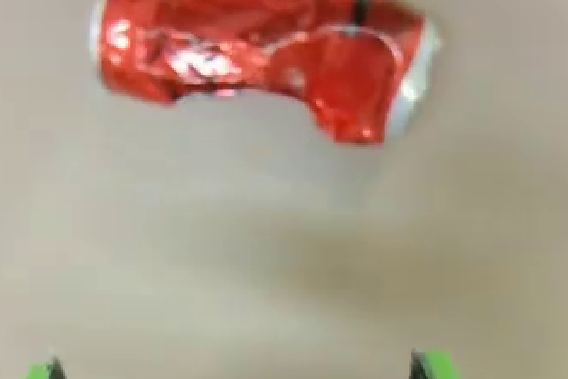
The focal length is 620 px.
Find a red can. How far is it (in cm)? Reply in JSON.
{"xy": [176, 34], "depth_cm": 22.3}
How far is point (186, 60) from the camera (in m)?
0.223
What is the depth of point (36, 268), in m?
0.303
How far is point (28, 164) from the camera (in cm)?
29.5
